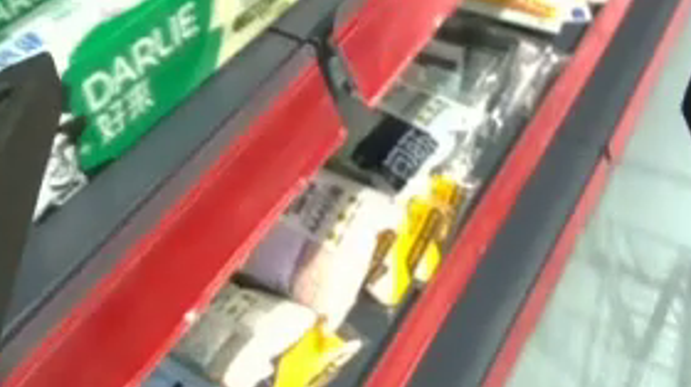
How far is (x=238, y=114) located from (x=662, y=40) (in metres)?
1.428

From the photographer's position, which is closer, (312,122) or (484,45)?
(312,122)

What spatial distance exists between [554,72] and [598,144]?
0.492 metres

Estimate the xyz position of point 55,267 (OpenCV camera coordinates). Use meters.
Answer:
(-0.098, 0.025, 0.277)

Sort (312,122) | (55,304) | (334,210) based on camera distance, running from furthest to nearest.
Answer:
(334,210), (312,122), (55,304)

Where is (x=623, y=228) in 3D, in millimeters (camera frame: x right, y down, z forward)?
(484, 59, 1457)

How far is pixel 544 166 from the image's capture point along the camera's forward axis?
1371 millimetres

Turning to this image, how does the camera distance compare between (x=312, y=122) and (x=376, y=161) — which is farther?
(x=376, y=161)

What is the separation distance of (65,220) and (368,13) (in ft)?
0.543

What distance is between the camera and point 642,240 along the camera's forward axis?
56.86 inches

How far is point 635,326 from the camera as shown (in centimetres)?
134.1

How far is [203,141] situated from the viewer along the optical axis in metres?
0.314

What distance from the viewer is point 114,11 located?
28.2 centimetres

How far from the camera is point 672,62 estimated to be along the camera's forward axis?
1.729 metres

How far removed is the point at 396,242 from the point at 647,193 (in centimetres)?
91.3

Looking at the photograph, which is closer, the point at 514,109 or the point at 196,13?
the point at 196,13

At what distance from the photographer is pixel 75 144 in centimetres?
28.3

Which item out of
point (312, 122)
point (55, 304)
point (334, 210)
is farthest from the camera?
point (334, 210)

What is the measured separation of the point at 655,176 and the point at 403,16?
1.265m

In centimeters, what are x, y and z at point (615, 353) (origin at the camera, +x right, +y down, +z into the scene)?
(41.9, 24.7, 131.2)

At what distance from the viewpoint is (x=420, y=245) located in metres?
0.765

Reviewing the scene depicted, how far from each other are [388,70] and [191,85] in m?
0.103

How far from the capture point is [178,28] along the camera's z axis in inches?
11.98
